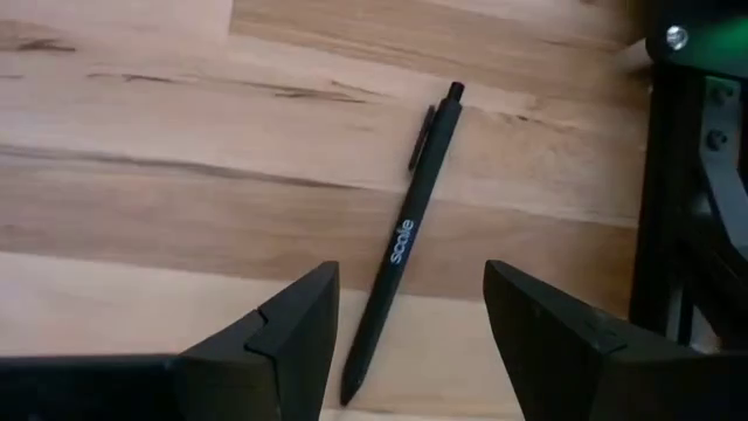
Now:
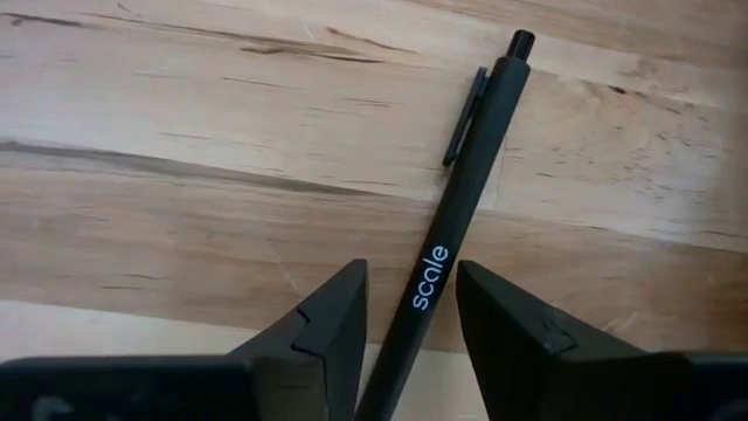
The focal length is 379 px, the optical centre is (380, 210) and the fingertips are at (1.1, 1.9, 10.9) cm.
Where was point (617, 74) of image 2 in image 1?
[521, 108]
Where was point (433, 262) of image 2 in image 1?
[403, 231]
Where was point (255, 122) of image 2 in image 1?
[284, 142]
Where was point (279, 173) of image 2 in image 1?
[300, 176]
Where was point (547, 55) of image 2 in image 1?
[473, 96]
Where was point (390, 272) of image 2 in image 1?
[374, 240]
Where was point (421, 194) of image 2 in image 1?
[393, 188]
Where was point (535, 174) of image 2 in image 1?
[469, 174]
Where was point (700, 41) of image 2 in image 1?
[575, 87]
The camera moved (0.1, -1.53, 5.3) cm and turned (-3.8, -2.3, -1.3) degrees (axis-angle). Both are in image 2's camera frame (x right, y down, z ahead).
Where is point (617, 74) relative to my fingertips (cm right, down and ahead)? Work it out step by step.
Same point in image 1: (521, 108)
Lens distortion: small
Corrected for the turn = (521, 108) rotated by (3.8, 2.3, 1.3) degrees = (544, 82)
Disparity in x = 544 − 617 = -73 px
Pixels from centre = 544 − 380 = 164 px
Depth = (focal length × move right − pixels from centre × move ahead) / disparity = (379 × 0.1 − 164 × 5.3) / (-73) = (37.9 − 869.2) / (-73) = -831.3 / (-73) = 11.4 cm
Right of the camera = (x − centre x) × depth / focal length = (617 − 380) × 11.4 / 379 = 7.1 cm
Down from the camera = (y − centre y) × depth / focal length = (74 − 210) × 11.4 / 379 = -4.1 cm
Offset = (right, down, depth) − fingertips = (7.1, -4.1, 11.4) − (1.1, 1.9, 10.9) = (6.0, -6.0, 0.5) cm
Would closing now pinch that exact spot? no
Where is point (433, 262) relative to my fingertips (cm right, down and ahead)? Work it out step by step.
Same point in image 1: (403, 231)
Lens distortion: small
Corrected for the turn = (403, 231) rotated by (3.8, 2.3, 1.3) degrees = (418, 207)
Disparity in y = 207 − 262 = -55 px
Pixels from centre = 207 − 210 = -3 px
Depth = (focal length × move down − pixels from centre × move ahead) / disparity = (379 × (-1.53) − (-3) × 5.3) / (-55) = (-579.87 − (-15.9)) / (-55) = -563.97 / (-55) = 10.3 cm
Right of the camera = (x − centre x) × depth / focal length = (433 − 380) × 10.3 / 379 = 1.4 cm
Down from the camera = (y − centre y) × depth / focal length = (262 − 210) × 10.3 / 379 = 1.4 cm
Offset = (right, down, depth) − fingertips = (1.4, 1.4, 10.3) − (1.1, 1.9, 10.9) = (0.3, -0.5, -0.6) cm
Would closing now pinch that exact spot? yes
